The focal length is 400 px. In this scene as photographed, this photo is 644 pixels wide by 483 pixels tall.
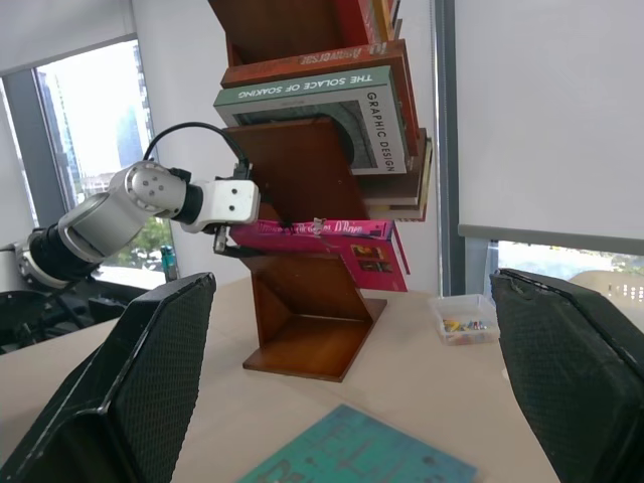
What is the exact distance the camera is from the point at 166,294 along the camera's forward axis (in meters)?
0.08

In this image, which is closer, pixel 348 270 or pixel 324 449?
pixel 324 449

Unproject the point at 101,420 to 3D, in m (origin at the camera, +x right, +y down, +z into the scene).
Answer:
(-0.031, 0.026, 0.057)

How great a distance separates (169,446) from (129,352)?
2.1 cm

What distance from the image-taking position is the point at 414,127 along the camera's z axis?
0.53m

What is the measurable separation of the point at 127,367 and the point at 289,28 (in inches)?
21.35

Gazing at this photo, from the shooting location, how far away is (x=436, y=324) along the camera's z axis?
2.101ft

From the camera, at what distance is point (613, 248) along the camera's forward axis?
2.541 feet

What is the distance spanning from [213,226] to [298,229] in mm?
115

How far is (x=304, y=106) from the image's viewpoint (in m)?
0.48

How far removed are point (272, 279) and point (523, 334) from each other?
0.56m

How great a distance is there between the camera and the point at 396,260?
523 mm

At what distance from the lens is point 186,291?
8.6 centimetres

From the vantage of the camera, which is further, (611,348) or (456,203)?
(456,203)

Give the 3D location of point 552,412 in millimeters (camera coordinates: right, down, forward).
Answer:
(45, 32, 74)

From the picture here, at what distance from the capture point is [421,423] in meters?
0.44

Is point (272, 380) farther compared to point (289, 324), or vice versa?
point (289, 324)
